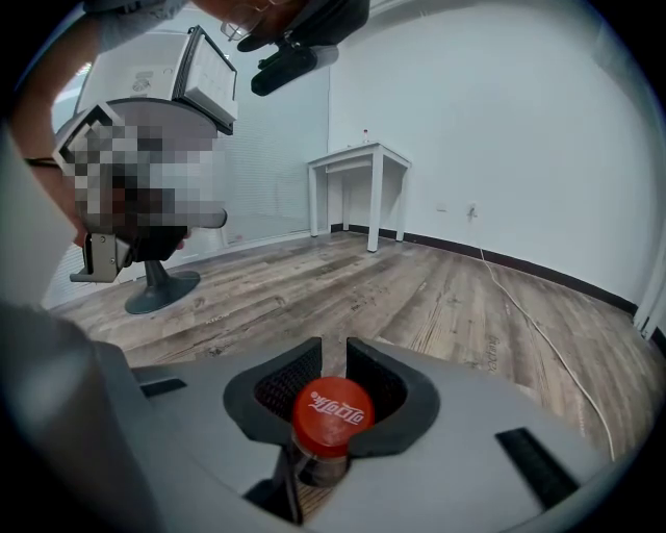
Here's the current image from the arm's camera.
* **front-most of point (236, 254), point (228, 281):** point (228, 281)
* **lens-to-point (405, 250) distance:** 1204 millimeters
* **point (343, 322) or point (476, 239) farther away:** point (476, 239)
